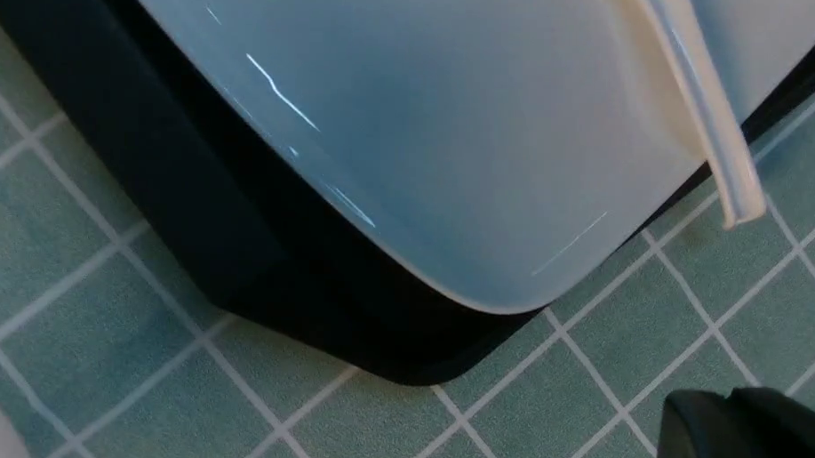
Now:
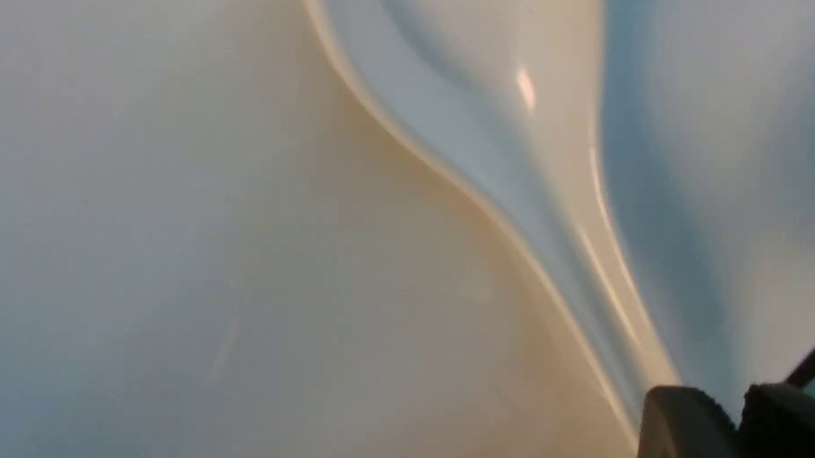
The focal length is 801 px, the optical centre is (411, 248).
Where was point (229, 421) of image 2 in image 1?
[473, 72]
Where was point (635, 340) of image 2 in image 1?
[680, 70]
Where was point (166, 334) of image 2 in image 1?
[452, 14]
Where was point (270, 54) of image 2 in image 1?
out of view
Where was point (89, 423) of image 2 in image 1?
[405, 53]
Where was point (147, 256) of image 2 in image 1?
out of view
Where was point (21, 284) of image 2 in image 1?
out of view
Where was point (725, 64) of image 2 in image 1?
out of view
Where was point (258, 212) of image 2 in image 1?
out of view
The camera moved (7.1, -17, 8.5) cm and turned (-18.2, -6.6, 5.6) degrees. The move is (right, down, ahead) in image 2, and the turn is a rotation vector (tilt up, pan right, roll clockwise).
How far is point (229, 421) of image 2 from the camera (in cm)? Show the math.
In image 1: (473, 72)
Lens distortion: small
Without the rotation = (473, 72) rotated by (18.2, 6.6, -5.6) degrees = (549, -242)
Disparity in y = -242 − 421 = -663 px
Pixels from centre = -242 − 248 = -490 px
Depth = (focal length × move down − pixels from centre × move ahead) ÷ disparity = (801 × (-17) − (-490) × 8.5) ÷ (-663) = (-13617 − (-4165)) ÷ (-663) = -9452 ÷ (-663) = 14.3 cm
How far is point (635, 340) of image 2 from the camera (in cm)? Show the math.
In image 1: (680, 70)
Lens distortion: small
Without the rotation = (680, 70) rotated by (18.2, 6.6, -5.6) degrees = (800, -284)
Disparity in y = -284 − 340 = -624 px
Pixels from centre = -284 − 248 = -532 px
Depth = (focal length × move down − pixels from centre × move ahead) ÷ disparity = (801 × (-17) − (-532) × 8.5) ÷ (-624) = (-13617 − (-4522)) ÷ (-624) = -9095 ÷ (-624) = 14.6 cm
